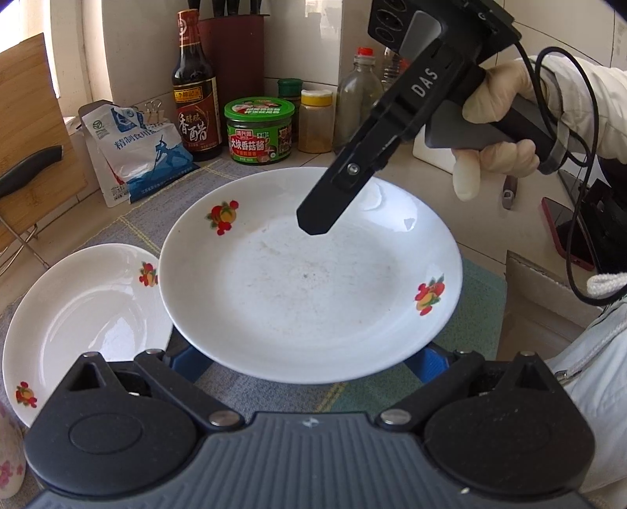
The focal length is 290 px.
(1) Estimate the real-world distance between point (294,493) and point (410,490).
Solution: 2.1 cm.
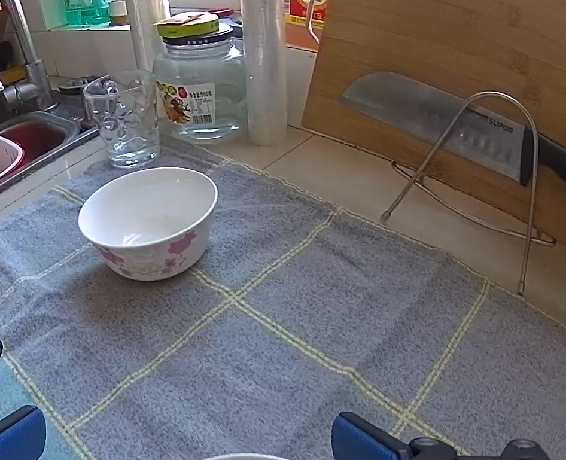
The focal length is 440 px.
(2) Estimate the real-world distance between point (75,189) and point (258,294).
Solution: 24.5 cm.
